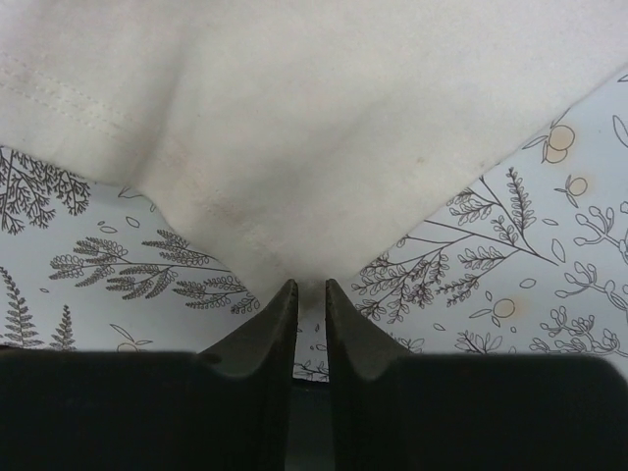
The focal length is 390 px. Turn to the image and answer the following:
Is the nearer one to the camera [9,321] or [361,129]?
[361,129]

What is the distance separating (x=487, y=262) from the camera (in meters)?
0.153

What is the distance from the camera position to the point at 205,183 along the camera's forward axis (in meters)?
0.135

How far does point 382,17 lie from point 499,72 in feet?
0.145

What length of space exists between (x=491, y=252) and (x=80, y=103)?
148mm

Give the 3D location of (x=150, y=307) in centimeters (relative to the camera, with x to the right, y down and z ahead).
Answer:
(-6.7, 2.8, 15.7)

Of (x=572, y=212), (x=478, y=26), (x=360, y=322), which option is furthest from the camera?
(x=572, y=212)

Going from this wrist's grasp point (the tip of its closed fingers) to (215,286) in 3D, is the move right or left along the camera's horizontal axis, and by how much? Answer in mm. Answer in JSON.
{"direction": "left", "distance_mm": 38}

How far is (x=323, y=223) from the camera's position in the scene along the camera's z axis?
143mm

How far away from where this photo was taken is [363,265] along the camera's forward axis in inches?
5.94

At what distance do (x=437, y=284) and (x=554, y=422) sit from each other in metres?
0.129

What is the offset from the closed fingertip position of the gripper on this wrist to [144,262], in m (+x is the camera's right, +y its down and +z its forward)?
(-0.065, -0.010, 0.001)

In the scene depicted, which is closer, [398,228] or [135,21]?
[135,21]

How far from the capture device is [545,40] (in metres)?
0.127

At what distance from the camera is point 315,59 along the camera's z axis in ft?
0.415

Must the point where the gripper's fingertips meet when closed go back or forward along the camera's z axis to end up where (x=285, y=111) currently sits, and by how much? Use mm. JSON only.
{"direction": "back", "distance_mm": 20}

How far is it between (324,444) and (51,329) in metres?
0.130

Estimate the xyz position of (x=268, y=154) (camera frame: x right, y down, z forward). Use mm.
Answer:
(-16, -30, 134)

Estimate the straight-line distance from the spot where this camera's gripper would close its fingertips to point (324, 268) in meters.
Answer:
0.010

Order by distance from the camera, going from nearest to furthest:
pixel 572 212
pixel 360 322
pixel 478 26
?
pixel 360 322 → pixel 478 26 → pixel 572 212

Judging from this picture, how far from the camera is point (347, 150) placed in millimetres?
135

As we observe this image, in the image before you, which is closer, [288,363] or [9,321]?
[288,363]

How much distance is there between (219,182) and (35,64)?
2.32 inches

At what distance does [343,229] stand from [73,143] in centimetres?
9.0

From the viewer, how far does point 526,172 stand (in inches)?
5.56

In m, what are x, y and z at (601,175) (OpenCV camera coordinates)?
(0.107, -0.024, 0.142)

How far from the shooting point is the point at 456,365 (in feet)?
0.109
